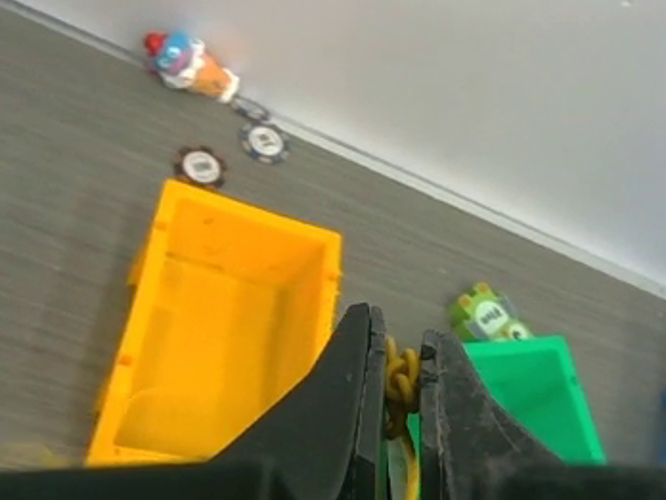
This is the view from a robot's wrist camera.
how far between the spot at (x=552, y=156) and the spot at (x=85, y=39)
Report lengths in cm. 38.5
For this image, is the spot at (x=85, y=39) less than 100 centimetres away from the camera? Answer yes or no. yes
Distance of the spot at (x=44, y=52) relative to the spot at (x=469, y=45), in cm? 31.4
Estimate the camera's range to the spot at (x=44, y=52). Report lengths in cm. 63.1
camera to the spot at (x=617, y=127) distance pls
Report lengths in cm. 65.1
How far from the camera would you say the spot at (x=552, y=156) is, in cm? 69.1
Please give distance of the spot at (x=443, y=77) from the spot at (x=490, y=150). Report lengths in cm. 8.9
